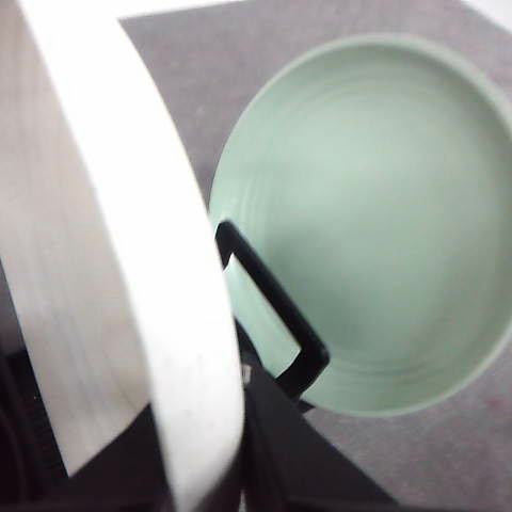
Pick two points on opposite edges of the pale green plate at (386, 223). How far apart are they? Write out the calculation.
Actual size ≈ 19.0 cm
Edge pixels: (306, 54), (472, 380)
Size in the image = sqrt((472 - 306)^2 + (380 - 54)^2) = 366 px
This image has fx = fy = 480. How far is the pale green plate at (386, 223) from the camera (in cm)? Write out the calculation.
Distance = focal length * actual size / size in the image = 480 * 19.0 / 366 = 24.9 cm
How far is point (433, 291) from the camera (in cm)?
25.6
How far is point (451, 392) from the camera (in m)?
0.231
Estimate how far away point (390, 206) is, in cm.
27.1
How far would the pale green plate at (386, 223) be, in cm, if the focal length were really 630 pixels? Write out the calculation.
Distance = focal length * actual size / size in the image = 630 * 19.0 / 366 = 32.7 cm
